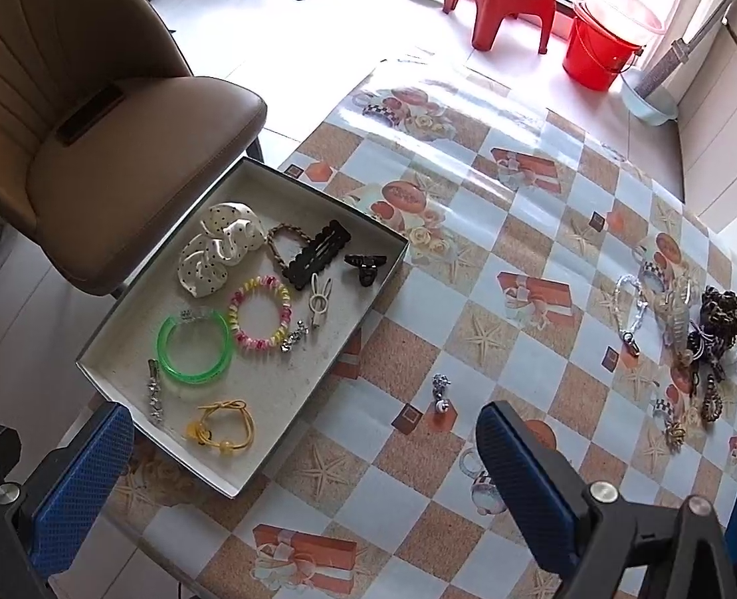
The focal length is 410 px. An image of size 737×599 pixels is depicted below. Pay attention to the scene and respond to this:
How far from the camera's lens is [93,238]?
0.538 m

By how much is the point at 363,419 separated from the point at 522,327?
19.0 cm

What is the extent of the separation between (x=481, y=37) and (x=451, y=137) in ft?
4.290

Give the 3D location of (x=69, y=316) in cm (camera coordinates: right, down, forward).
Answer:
(-83.4, 5.5, 92.8)

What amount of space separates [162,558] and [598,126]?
1.804 meters

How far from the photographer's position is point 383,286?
0.386 metres

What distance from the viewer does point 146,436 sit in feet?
1.100

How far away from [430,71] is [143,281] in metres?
0.492

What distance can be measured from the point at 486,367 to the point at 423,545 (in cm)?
18.0

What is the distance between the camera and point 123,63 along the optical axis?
0.646 metres

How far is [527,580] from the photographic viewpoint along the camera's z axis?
314 millimetres

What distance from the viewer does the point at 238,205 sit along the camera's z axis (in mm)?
381

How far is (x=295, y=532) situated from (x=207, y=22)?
197.8 cm

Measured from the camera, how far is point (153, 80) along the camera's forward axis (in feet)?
2.226

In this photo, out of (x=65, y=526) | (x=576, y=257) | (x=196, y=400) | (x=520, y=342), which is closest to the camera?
(x=65, y=526)

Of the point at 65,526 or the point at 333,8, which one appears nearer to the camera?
the point at 65,526

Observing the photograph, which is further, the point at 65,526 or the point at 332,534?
the point at 332,534

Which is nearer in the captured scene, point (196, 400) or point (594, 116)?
point (196, 400)

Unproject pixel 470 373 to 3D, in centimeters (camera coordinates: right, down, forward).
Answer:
(10.1, 7.2, 38.8)

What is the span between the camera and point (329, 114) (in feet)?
1.640

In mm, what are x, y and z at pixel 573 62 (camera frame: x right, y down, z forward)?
(939, -1000, 1405)

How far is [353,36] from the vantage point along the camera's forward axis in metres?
1.433

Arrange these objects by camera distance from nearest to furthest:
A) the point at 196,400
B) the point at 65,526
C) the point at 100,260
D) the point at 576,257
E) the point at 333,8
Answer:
the point at 65,526 < the point at 196,400 < the point at 576,257 < the point at 100,260 < the point at 333,8
